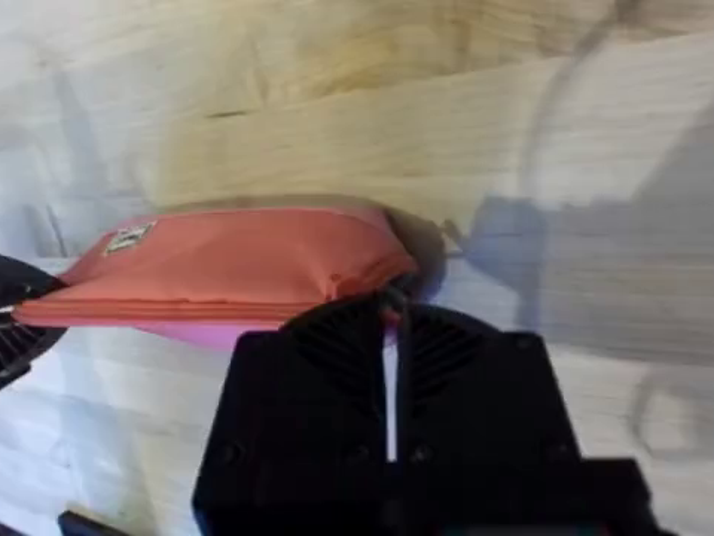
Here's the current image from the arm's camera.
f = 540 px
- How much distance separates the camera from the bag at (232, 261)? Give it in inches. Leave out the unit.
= 10.4
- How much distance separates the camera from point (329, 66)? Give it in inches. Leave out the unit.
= 11.1
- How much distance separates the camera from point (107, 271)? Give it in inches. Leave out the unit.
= 11.7
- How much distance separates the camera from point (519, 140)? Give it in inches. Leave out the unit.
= 9.5
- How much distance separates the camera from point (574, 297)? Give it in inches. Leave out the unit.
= 9.9
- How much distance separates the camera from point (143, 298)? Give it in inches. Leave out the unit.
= 10.3
